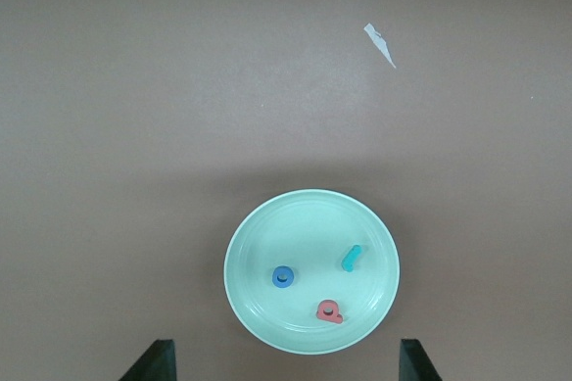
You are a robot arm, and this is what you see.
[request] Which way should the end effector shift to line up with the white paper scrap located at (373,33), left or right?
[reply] The white paper scrap located at (373,33)? right.
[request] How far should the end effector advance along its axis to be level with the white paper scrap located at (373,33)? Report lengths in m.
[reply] Still 0.266 metres.
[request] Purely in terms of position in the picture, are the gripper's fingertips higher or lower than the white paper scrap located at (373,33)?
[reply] The gripper's fingertips are lower in the picture.
